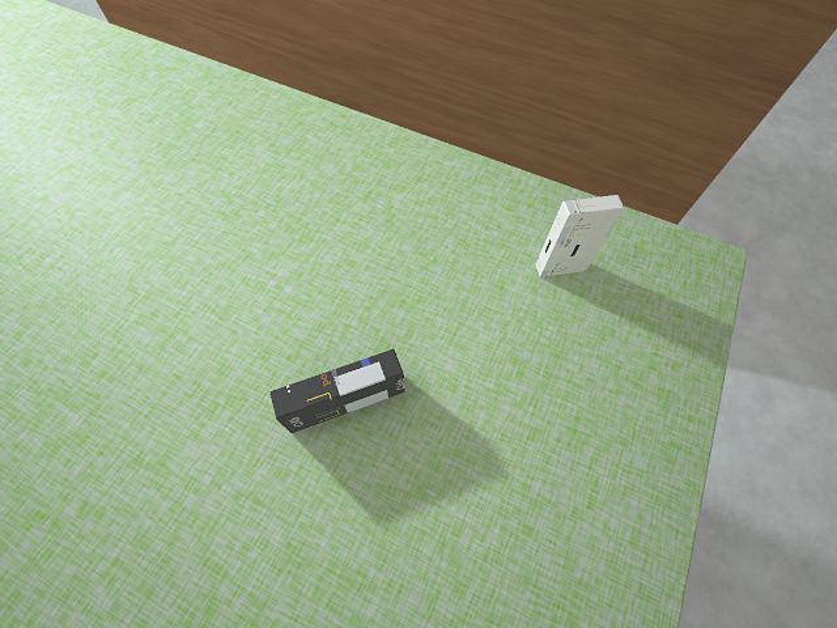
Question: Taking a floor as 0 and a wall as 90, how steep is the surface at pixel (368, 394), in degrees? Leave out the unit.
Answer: 90

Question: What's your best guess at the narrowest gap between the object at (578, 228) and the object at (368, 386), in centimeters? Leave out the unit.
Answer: 14.1

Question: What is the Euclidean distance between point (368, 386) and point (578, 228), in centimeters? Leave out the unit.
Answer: 18.1

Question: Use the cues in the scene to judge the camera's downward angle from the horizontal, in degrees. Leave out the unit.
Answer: 62

